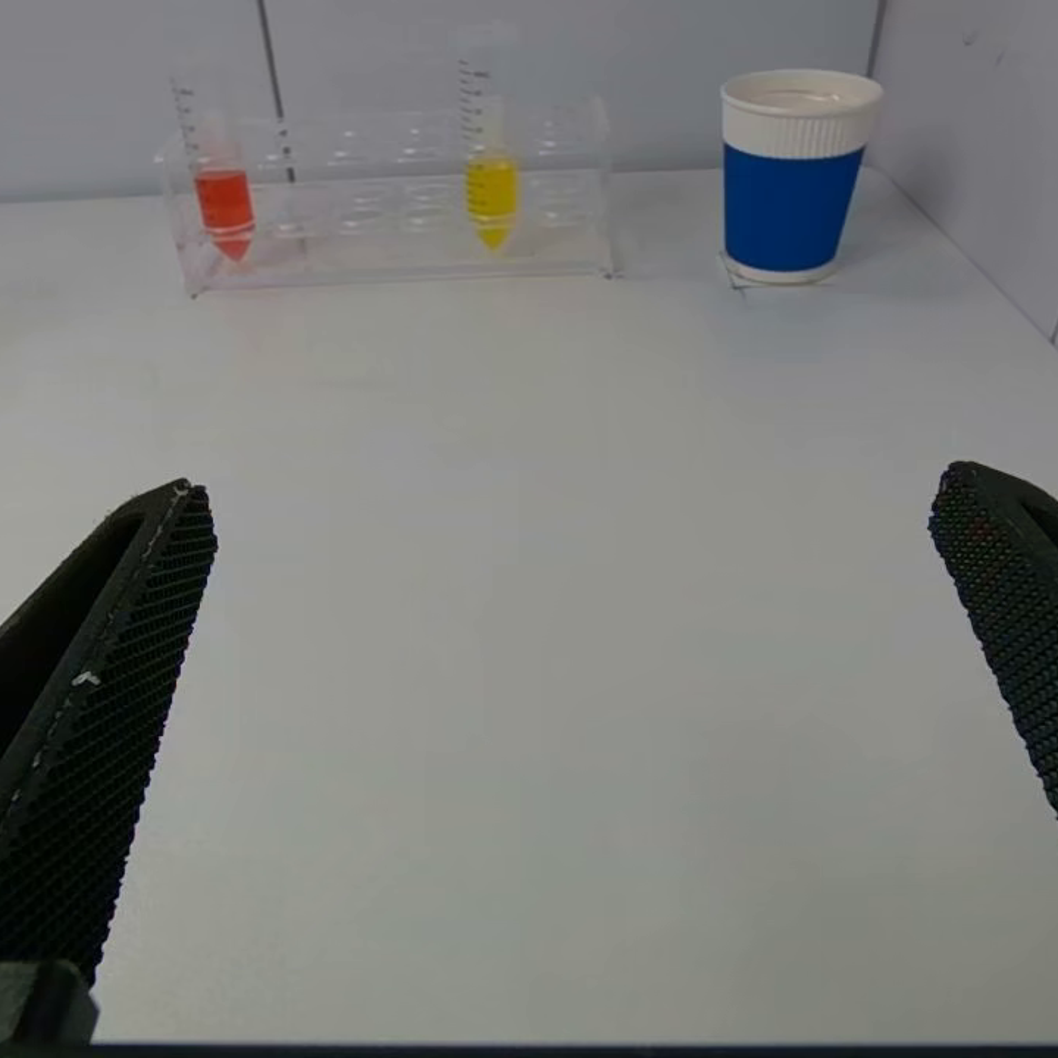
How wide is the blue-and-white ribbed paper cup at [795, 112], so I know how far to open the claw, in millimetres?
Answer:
62 mm
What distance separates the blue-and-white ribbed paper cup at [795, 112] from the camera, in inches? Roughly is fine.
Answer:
17 in
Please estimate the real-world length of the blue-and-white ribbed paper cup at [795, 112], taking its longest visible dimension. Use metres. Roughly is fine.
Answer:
0.11 m
